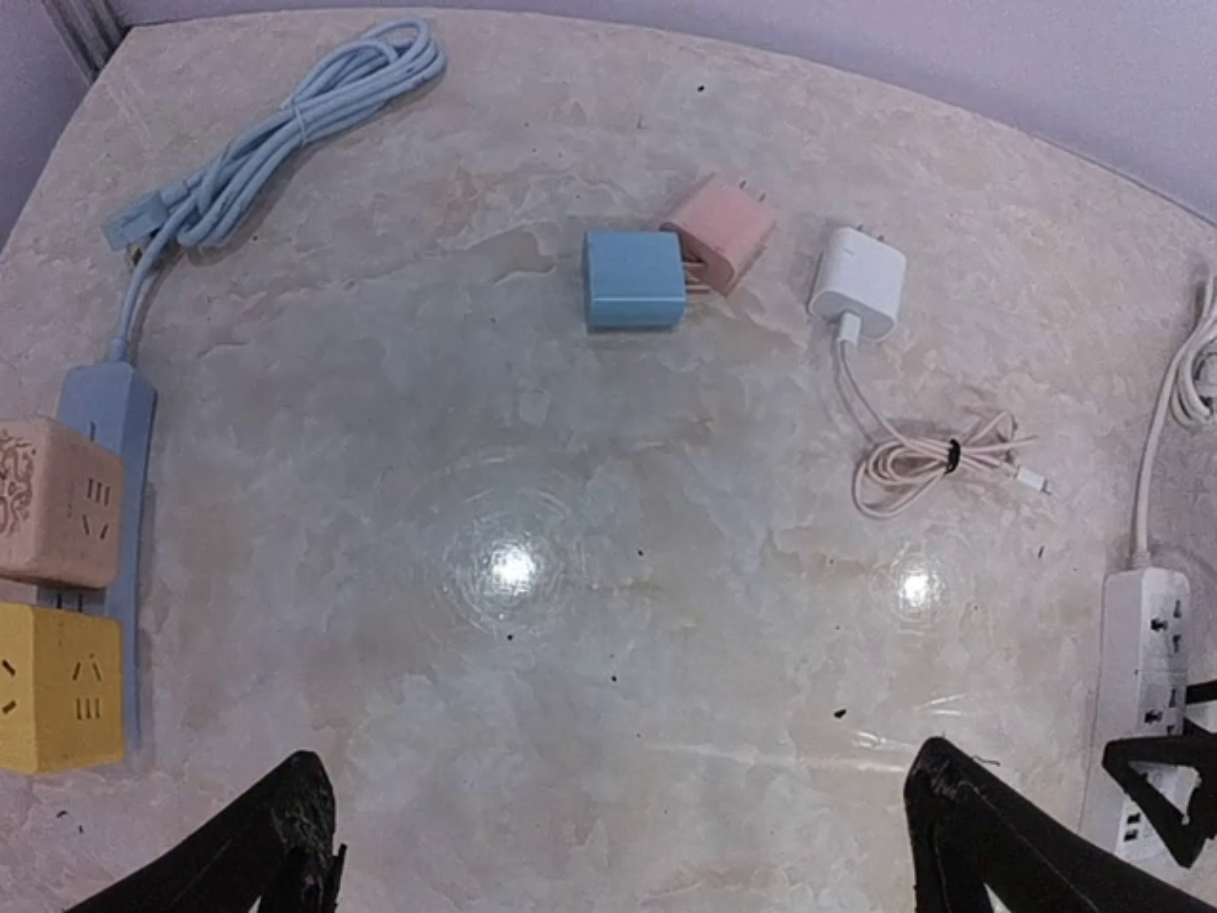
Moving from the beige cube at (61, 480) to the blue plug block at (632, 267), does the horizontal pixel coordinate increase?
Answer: yes
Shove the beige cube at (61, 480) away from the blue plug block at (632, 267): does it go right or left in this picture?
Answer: left
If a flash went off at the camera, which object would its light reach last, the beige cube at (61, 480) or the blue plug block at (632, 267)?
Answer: the blue plug block
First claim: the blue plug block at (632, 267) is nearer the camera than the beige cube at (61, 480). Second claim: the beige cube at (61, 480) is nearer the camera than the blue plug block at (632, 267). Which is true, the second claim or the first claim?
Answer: the second claim
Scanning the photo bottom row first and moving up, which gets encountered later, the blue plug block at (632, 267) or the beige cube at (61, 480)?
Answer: the blue plug block
